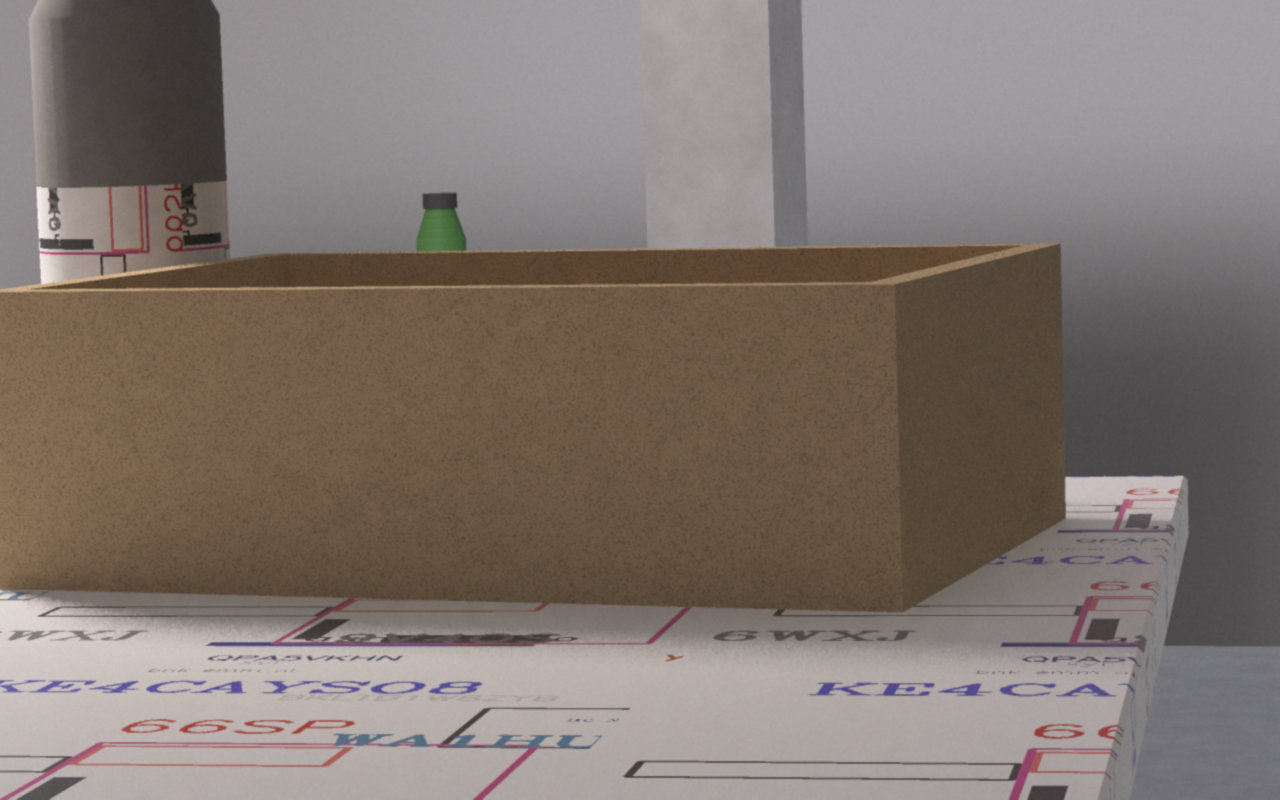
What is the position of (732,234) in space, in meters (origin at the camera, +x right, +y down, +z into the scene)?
(0.089, -0.160, 3.283)

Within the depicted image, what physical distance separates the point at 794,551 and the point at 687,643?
0.08 meters

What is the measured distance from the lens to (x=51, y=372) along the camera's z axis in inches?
53.31

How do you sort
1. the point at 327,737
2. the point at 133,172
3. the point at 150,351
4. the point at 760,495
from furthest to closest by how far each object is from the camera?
the point at 133,172 > the point at 150,351 > the point at 760,495 > the point at 327,737

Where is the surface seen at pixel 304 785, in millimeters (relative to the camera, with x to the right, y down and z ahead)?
(-95, 110, 968)

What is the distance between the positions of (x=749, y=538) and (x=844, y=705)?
0.20 m

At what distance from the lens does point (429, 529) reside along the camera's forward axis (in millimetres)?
1304

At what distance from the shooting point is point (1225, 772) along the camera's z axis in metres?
4.91

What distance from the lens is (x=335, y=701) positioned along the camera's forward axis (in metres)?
1.10

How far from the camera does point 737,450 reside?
125.7 cm

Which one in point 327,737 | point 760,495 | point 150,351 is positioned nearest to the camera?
point 327,737

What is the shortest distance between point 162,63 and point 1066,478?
1.538 ft

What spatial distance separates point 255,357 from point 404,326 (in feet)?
0.21

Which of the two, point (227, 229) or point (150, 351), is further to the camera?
point (227, 229)

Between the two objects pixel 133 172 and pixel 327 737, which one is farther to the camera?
pixel 133 172

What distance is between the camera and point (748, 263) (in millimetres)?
1509

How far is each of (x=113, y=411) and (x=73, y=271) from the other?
0.743 ft

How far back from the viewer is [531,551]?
129.0cm

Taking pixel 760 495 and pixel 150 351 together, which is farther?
pixel 150 351

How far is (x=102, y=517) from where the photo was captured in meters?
1.35

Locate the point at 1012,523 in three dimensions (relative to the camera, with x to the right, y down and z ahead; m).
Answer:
(0.153, 0.051, 1.394)

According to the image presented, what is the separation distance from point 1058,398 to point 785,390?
25.5 centimetres

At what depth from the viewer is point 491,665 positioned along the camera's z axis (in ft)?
3.79
